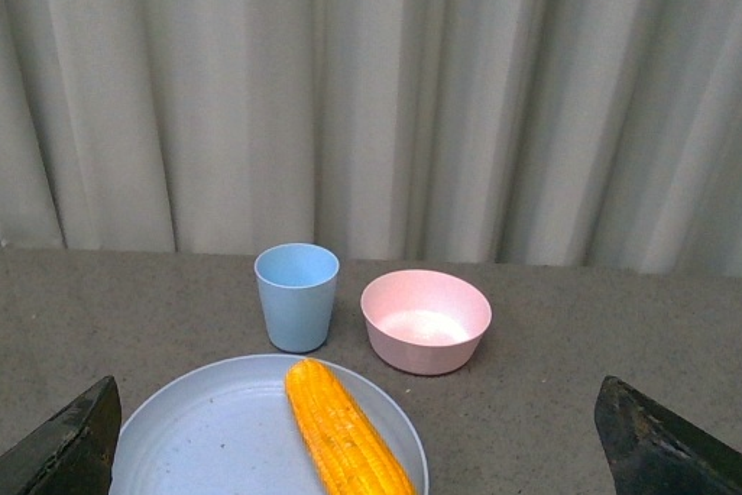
[INFO] camera depth of the corn: 38.4 centimeters
[INFO] planar gripper move to the corn: 2.5 centimeters right, 23.2 centimeters down
